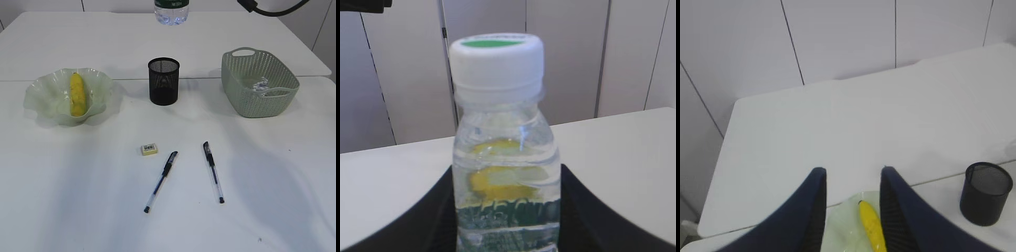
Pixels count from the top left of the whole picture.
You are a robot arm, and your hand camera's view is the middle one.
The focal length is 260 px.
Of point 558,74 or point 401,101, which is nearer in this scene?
point 401,101

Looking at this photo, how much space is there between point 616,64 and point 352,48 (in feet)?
4.019

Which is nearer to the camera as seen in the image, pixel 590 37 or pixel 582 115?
pixel 590 37

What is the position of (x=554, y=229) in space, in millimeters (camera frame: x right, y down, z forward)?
(17, 43, 99)

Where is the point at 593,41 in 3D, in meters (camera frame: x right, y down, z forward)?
(0.435, -0.384, 1.339)

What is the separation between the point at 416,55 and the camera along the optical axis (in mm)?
1191

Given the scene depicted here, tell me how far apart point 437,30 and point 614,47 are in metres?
0.849

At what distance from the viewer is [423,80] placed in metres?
1.245

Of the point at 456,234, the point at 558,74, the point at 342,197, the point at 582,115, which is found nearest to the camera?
the point at 456,234

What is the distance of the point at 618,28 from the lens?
122.8 cm

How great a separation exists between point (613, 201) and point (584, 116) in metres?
0.977

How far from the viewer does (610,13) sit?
1.268m

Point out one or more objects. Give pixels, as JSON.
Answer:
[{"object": "water bottle", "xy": [502, 157]}]

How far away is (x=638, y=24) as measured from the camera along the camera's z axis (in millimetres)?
1113

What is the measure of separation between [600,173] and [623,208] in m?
0.116

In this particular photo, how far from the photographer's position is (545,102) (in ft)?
4.746

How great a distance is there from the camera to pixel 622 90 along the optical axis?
1.274 m

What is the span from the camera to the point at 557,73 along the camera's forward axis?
4.529 feet
